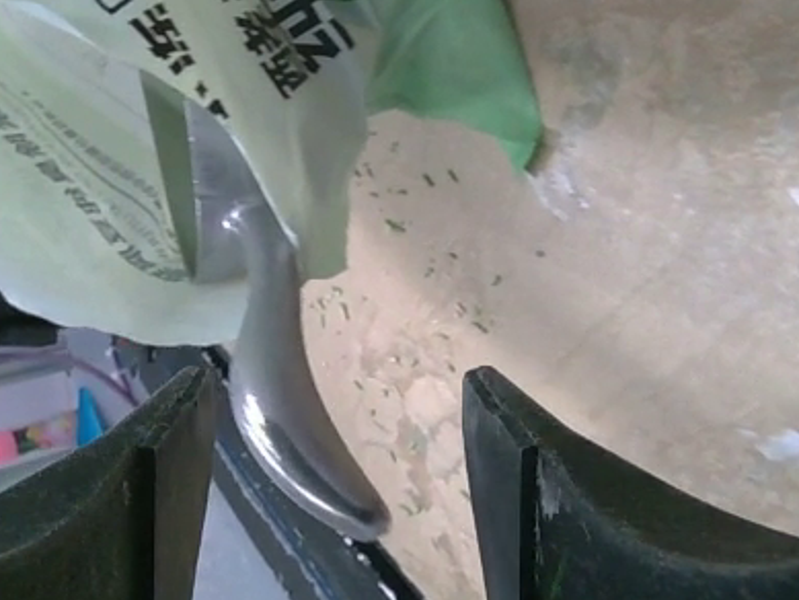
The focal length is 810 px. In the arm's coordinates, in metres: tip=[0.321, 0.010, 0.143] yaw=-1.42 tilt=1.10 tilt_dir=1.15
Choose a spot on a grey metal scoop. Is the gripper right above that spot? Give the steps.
Grey metal scoop: pixel (278, 407)
Spot straight below the gripper: (772, 253)
Error right in the picture ~ -0.016 m
Error up in the picture ~ -0.013 m
Picture right, in the arm's axes = (cos(yaw), sin(yaw)) = (cos(-1.42), sin(-1.42)) = (0.150, -0.989)
Picture up, in the arm's axes = (-sin(yaw), cos(yaw)) = (0.989, 0.150)
Move = error right * picture right + error up * picture up = -0.016 * (0.150, -0.989) + (-0.013) * (0.989, 0.150) = (-0.015, 0.014) m
Target = tip + move = (0.321, 0.010) + (-0.015, 0.014) = (0.306, 0.024) m
Distance to move = sqrt((-0.015)**2 + 0.014**2) = 0.021 m
Lined up (within 0.02 m)? 0.021 >= 0.02, so no
